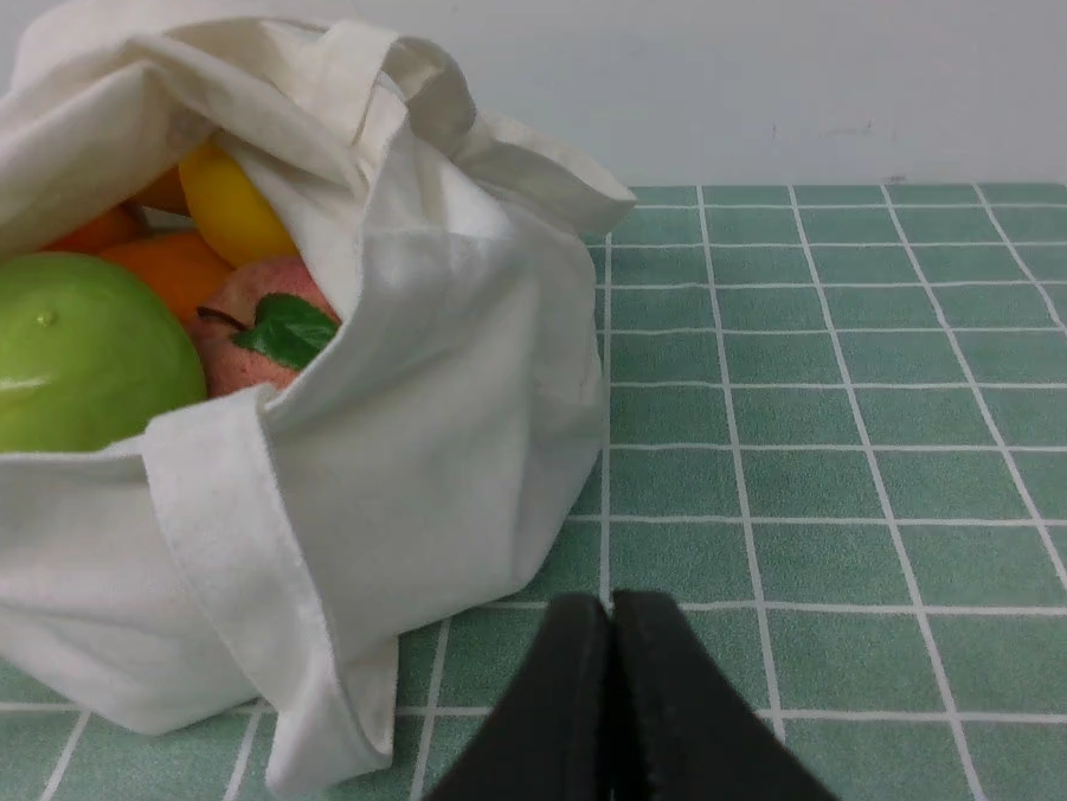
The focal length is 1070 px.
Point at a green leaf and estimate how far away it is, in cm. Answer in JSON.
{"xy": [293, 331], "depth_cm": 33.8}
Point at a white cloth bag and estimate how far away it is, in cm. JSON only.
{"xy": [198, 568], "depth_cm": 22.1}
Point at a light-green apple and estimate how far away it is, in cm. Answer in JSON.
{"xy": [56, 358], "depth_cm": 28.7}
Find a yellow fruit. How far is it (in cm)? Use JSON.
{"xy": [235, 216], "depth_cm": 37.3}
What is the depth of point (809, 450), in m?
0.41
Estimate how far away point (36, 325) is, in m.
0.29
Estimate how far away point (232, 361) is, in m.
0.34
